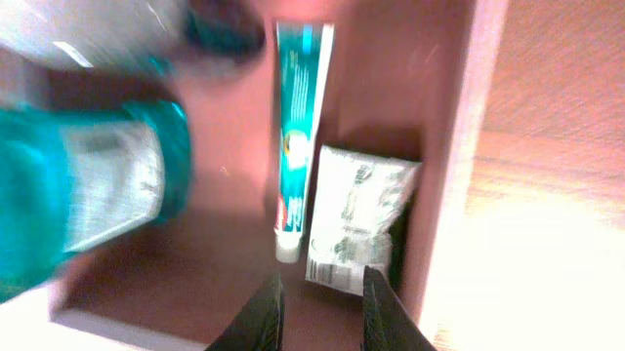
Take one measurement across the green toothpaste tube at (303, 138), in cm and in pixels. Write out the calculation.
Real size: about 12.9 cm
Edge pixels: (303, 233), (305, 24)
Apparent size = sqrt((305 - 303)^2 + (233 - 24)^2) = 209 px
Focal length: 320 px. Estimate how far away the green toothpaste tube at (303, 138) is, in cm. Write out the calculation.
Distance from the camera = focal length * real size / apparent size = 320 * 12.9 / 209 = 19.8 cm
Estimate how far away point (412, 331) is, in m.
0.06
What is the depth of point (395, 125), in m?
0.19
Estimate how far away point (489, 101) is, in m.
0.18
